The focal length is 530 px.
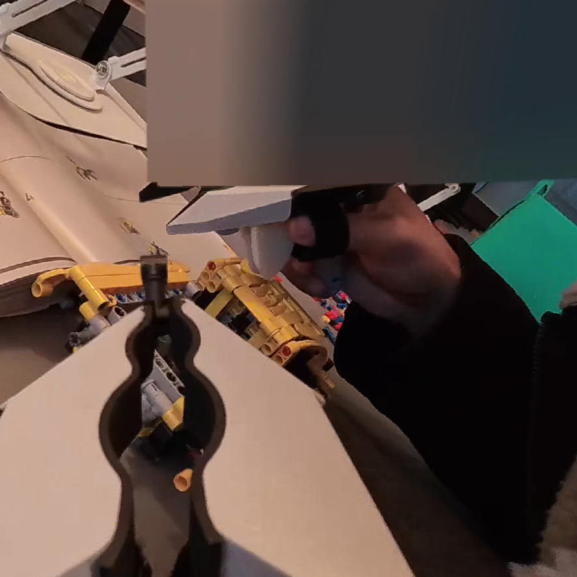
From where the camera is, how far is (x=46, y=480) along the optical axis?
71 mm

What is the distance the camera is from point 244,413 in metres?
0.09

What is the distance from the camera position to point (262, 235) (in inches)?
11.82

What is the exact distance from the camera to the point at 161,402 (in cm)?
21.7

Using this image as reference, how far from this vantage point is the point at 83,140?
47.1 cm

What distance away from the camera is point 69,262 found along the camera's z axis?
0.815 feet

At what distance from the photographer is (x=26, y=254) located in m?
0.23

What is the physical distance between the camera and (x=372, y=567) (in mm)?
68

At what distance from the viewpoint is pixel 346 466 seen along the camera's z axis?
85 millimetres
